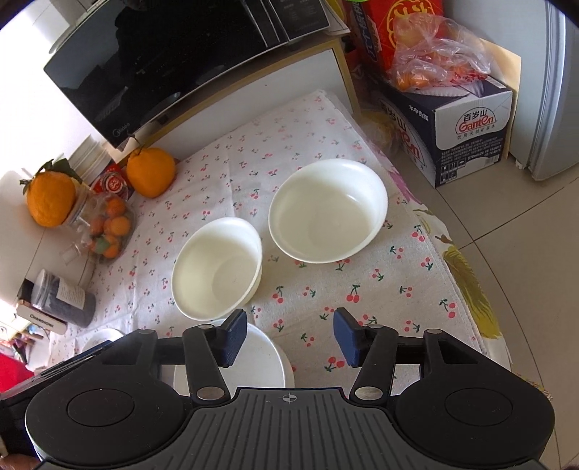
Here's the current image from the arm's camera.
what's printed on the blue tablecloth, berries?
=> Yes, red berries, but the cloth is white.
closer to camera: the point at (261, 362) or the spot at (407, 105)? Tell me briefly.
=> Should be the point at (261, 362).
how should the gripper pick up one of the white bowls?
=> Pinch it gently by the rim.
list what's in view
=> White bowls or cups on a berry-print tablecloth, a black microwave, orange pumpkin-like items, a container of orange fruit, a dark jar, cardboard boxes, a plastic bag and the black gripper.
